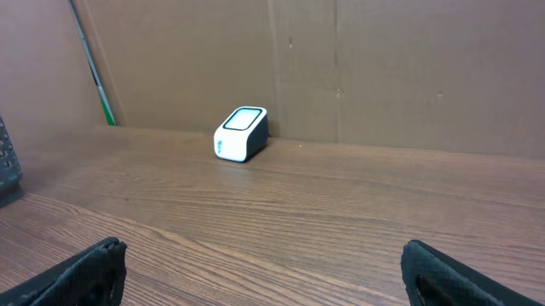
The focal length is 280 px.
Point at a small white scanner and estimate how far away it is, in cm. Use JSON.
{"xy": [241, 135], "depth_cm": 58.3}
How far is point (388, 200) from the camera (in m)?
0.425
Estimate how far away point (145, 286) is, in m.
0.323
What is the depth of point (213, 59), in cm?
70.9
